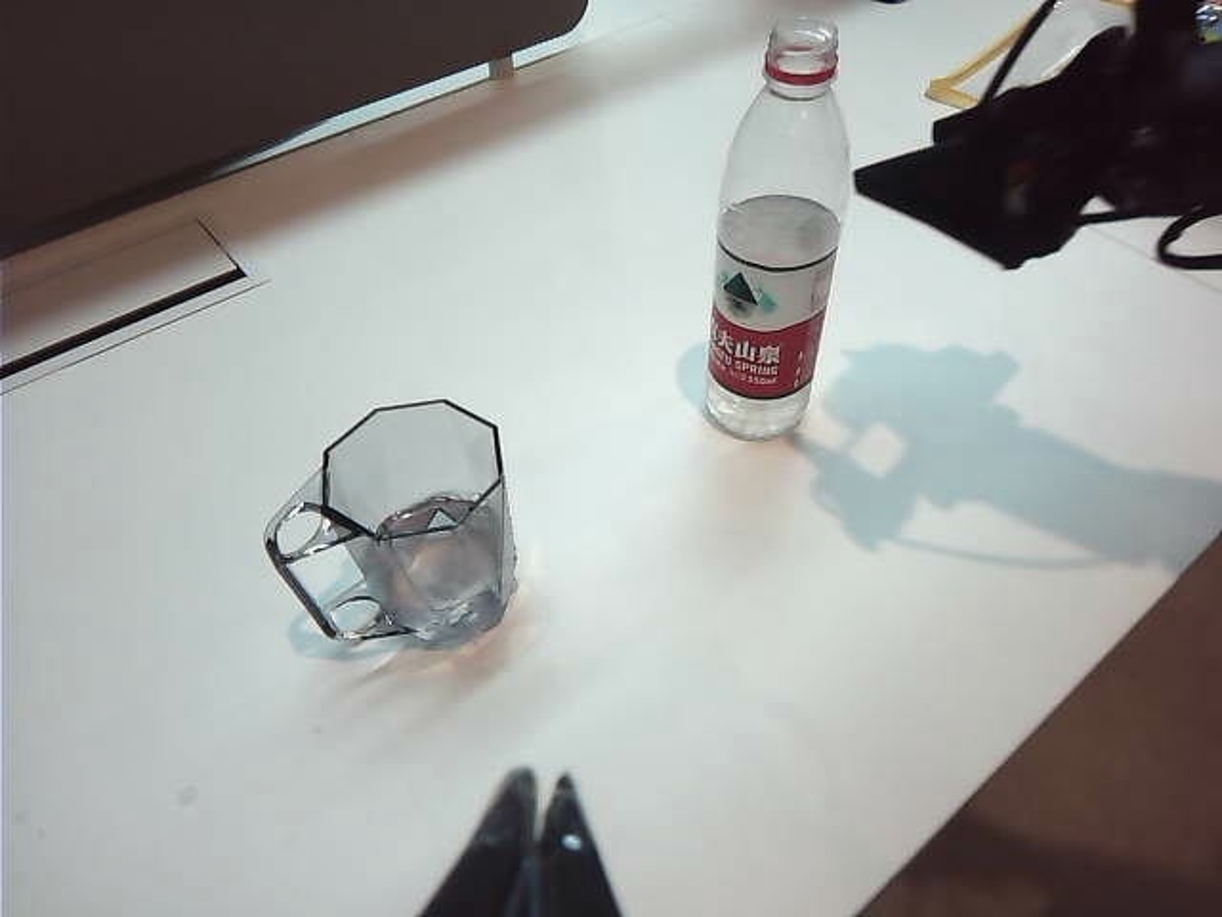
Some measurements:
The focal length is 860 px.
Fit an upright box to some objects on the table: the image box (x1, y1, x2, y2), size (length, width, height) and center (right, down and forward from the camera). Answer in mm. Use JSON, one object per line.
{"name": "clear glass mug", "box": [265, 399, 516, 648], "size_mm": [150, 85, 103], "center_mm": [-120, 37, 421]}

